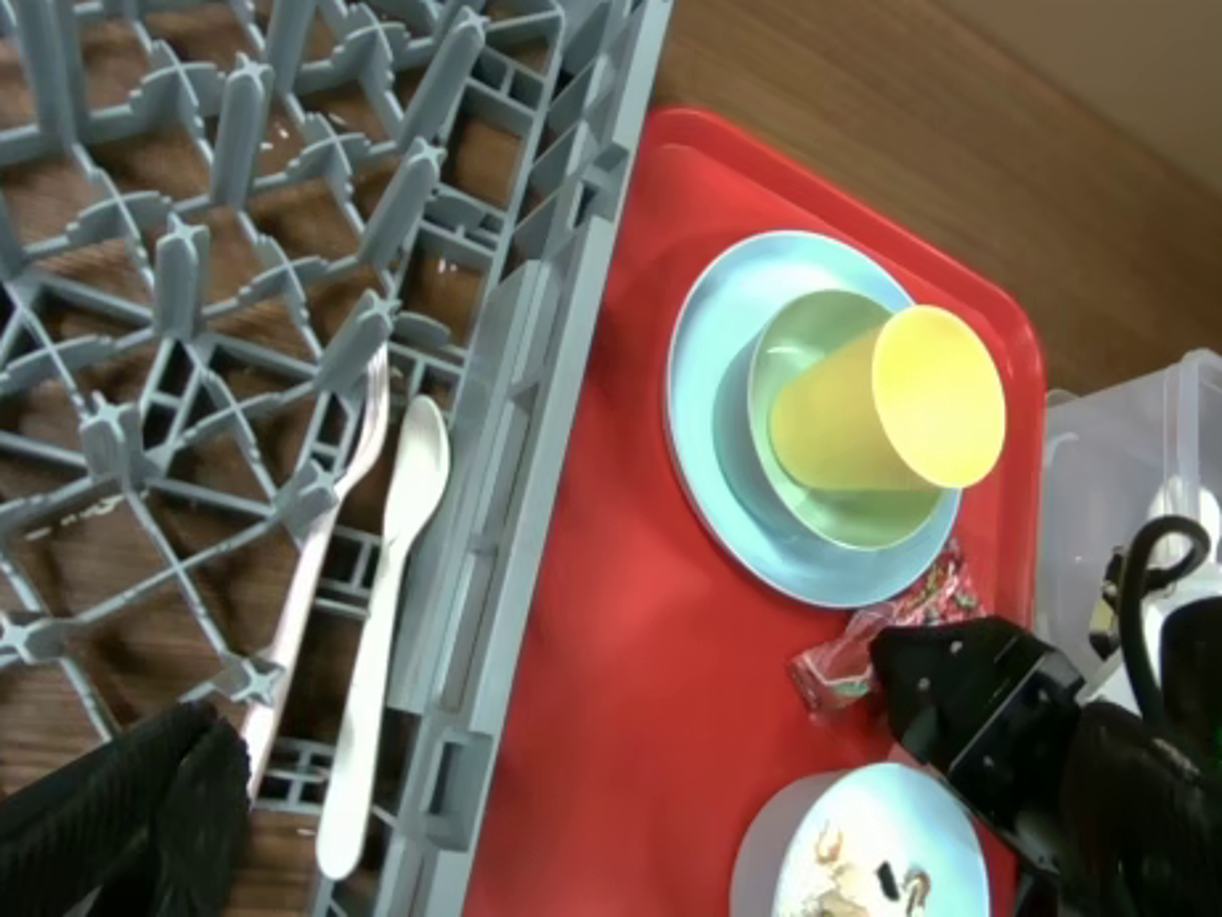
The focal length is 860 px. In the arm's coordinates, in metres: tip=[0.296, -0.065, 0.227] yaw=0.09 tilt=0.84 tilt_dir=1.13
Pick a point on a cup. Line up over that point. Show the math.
Cup: pixel (886, 422)
Going straight down, the gripper lands at: (313, 684)
Offset right in the picture ≈ 0.189 m
Offset up in the picture ≈ 0.098 m
Picture right, in the arm's axes = (cos(yaw), sin(yaw)) = (cos(0.09), sin(0.09)) = (0.996, 0.090)
Picture up, in the arm's axes = (-sin(yaw), cos(yaw)) = (-0.090, 0.996)
Move = offset right × picture right + offset up × picture up = 0.189 × (0.996, 0.090) + 0.098 × (-0.090, 0.996) = (0.179, 0.115) m
Goal = tip + move = (0.296, -0.065) + (0.179, 0.115) = (0.475, 0.050) m
Distance to move = √(0.179² + 0.115²) = 0.213 m
Lined up before the move (within 0.02 m)? 0.213 ≥ 0.02, so no
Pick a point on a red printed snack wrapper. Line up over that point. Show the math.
Red printed snack wrapper: pixel (939, 600)
Going straight down, the gripper lands at: (313, 684)
Offset right in the picture ≈ 0.303 m
Offset up in the picture ≈ 0.039 m
Picture right, in the arm's axes = (cos(yaw), sin(yaw)) = (cos(0.09), sin(0.09)) = (0.996, 0.090)
Picture up, in the arm's axes = (-sin(yaw), cos(yaw)) = (-0.090, 0.996)
Move = offset right × picture right + offset up × picture up = 0.303 × (0.996, 0.090) + 0.039 × (-0.090, 0.996) = (0.298, 0.066) m
Goal = tip + move = (0.296, -0.065) + (0.298, 0.066) = (0.594, 0.001) m
Distance to move = √(0.298² + 0.066²) = 0.305 m
Lined up before the move (within 0.02 m)? 0.305 ≥ 0.02, so no
